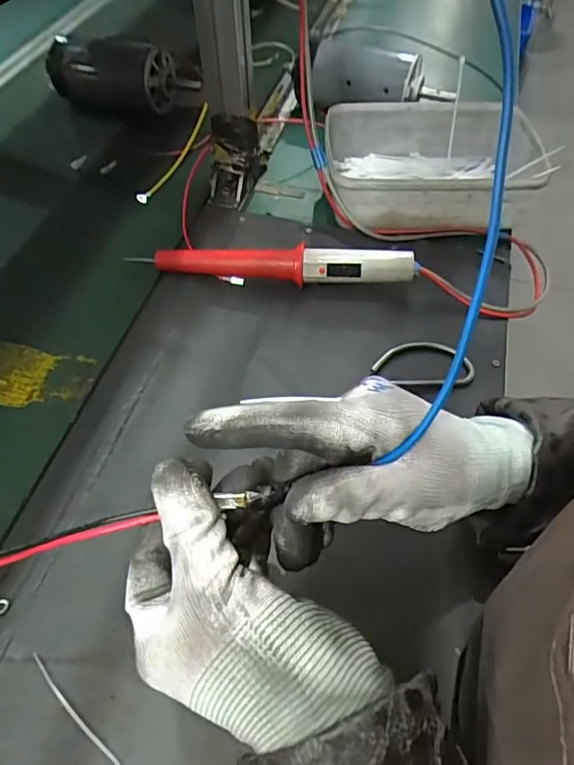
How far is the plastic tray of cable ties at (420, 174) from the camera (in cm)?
57.4
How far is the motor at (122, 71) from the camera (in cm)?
69.6
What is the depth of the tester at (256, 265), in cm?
50.3
